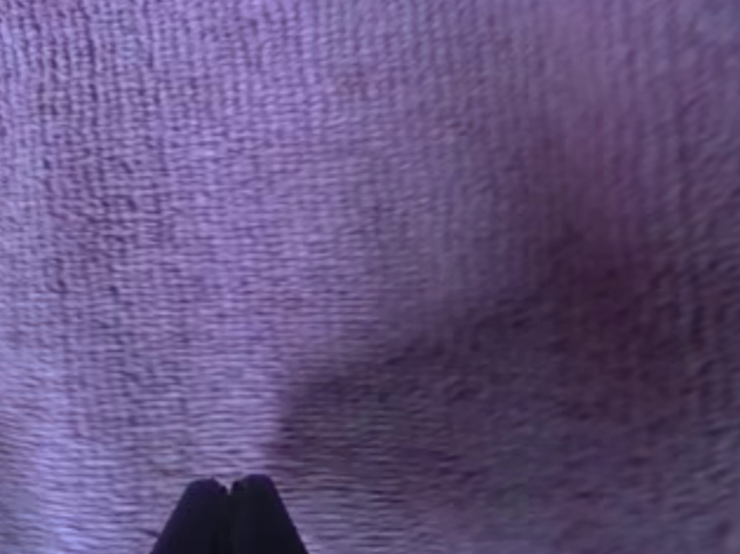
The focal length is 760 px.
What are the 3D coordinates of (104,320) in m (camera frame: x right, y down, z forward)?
(-0.037, 0.006, 0.102)

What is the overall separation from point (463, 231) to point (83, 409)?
5.8 centimetres

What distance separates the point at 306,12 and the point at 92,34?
0.03 metres

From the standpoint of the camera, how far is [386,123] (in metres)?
0.10

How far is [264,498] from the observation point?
3.46 inches

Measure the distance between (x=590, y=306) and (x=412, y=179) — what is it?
0.086 feet

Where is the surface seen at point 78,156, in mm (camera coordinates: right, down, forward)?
(-40, -17, 99)

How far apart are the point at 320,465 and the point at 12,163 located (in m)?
0.06

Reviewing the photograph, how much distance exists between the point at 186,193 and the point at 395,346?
3.4 centimetres

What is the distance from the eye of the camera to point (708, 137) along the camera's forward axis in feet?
0.32

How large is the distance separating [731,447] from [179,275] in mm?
72

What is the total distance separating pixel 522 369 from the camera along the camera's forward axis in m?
0.10

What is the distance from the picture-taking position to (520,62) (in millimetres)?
94

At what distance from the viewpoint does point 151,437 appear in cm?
10.5

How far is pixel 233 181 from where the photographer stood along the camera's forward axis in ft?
0.32

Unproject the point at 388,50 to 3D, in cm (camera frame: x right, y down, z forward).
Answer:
(0.2, -2.8, 9.4)

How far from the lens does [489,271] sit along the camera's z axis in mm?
98

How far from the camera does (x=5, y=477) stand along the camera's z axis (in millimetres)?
106
